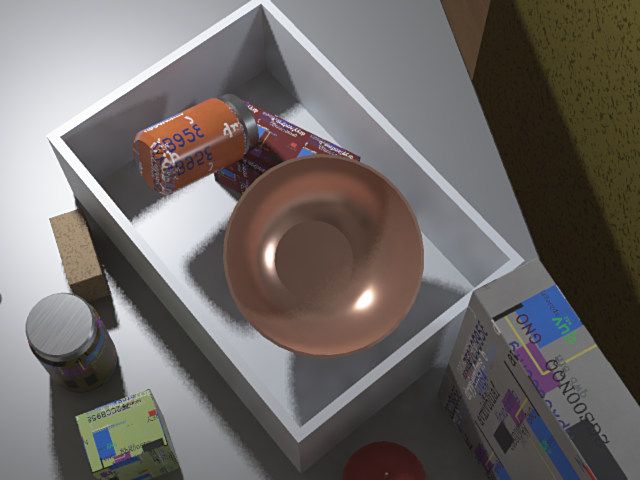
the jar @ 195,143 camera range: 38.7 inches.
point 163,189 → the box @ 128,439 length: 9.0 inches.
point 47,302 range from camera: 37.9 inches.
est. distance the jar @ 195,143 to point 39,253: 9.1 inches.
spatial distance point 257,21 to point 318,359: 13.8 inches.
